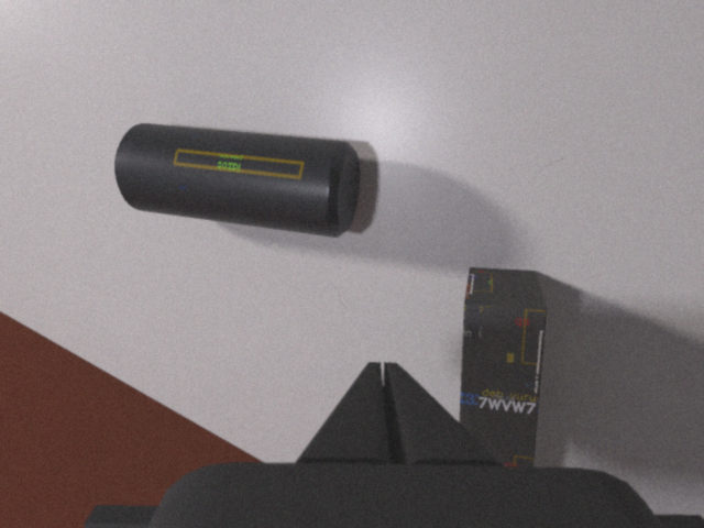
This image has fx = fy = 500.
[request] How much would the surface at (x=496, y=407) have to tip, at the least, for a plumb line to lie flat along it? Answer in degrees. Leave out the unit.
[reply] 90
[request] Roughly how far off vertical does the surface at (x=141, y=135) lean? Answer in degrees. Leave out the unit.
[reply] 40
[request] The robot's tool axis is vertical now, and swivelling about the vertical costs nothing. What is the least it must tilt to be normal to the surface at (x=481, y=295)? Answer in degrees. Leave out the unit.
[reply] 90
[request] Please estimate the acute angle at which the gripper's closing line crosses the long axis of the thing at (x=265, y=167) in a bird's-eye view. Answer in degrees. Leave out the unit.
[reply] 4
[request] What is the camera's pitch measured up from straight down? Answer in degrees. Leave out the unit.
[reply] 21
